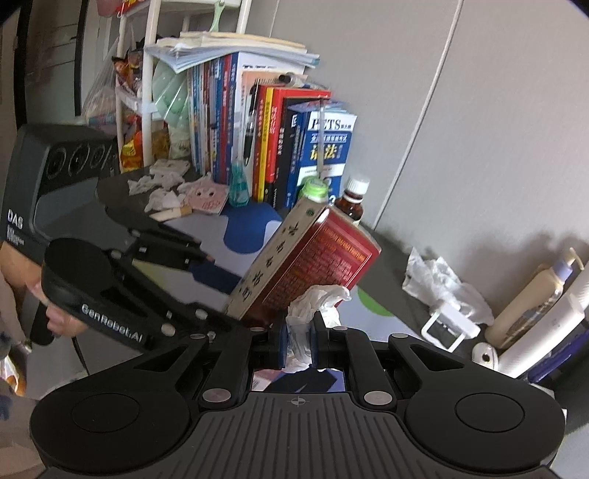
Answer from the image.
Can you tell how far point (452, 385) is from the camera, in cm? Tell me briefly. The distance from the camera to point (452, 385) is 5.4 centimetres.
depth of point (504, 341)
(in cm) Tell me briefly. Along the camera's viewing axis, point (504, 341) is 32.2 centimetres out.
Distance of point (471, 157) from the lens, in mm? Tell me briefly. Point (471, 157) is at a depth of 327 millimetres.
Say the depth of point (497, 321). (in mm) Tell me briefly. The camera is separated from point (497, 321) by 332 millimetres.
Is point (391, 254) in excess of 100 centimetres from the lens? no
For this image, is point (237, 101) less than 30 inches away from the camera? yes
